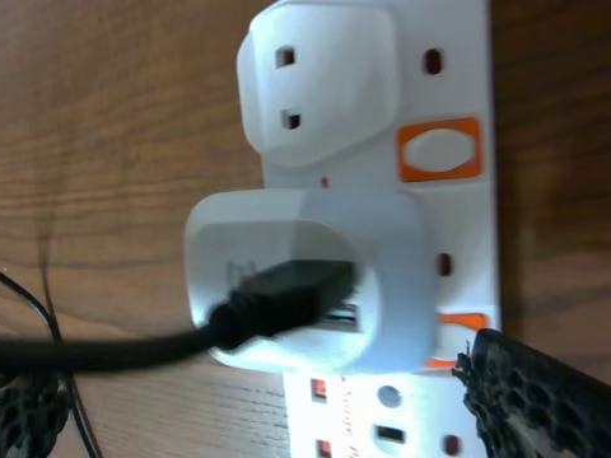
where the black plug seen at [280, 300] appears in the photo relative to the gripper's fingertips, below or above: above
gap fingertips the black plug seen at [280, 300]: 3 cm
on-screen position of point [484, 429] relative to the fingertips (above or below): below
